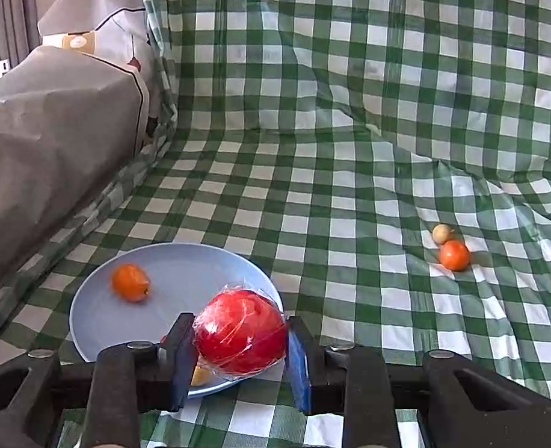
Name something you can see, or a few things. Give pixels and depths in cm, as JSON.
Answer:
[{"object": "plastic-wrapped red fruit", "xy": [240, 339], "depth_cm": 11.9}]

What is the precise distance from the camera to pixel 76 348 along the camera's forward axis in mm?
356

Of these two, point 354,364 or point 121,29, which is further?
point 121,29

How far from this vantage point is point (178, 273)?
1.502ft

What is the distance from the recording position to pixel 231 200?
1.947ft

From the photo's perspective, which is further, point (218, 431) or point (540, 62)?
point (540, 62)

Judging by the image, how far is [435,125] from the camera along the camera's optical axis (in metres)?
0.692

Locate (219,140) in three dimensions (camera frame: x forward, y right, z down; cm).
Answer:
(70.7, -8.8, -13.3)

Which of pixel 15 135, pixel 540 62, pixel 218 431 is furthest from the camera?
pixel 540 62

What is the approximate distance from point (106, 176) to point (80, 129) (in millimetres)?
82

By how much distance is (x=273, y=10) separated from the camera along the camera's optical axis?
0.666 m

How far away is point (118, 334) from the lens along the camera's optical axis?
38.4 cm

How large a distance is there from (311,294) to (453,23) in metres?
0.492

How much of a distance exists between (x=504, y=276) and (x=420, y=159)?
0.252m

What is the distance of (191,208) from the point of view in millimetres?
570

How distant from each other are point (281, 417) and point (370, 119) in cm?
51.5

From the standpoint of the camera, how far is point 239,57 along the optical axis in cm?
69.6

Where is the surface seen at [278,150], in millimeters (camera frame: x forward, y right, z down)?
(693, 5, -113)
